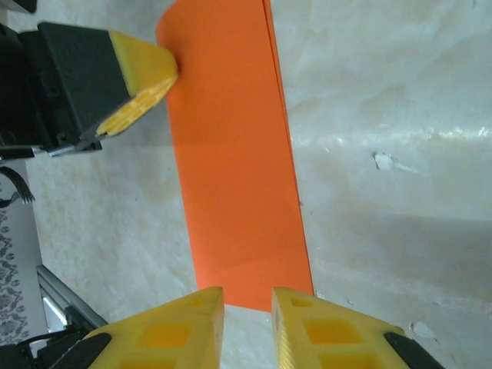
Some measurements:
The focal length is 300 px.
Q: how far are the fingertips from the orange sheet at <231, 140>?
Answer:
About 11.2 cm straight-line.
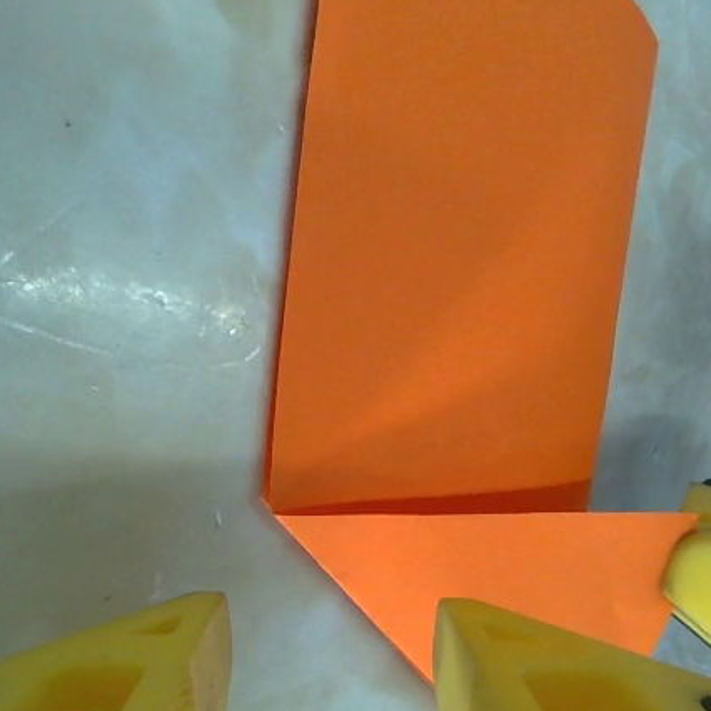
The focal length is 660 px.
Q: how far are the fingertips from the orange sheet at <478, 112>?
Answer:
About 9.4 cm straight-line.
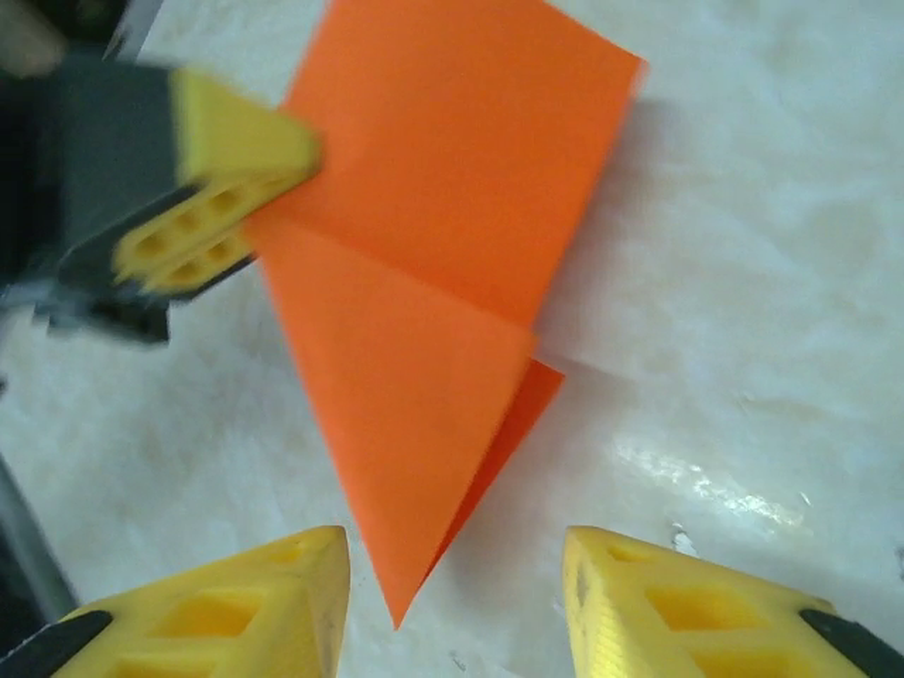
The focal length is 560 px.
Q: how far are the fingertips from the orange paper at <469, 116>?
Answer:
About 13.0 cm straight-line.
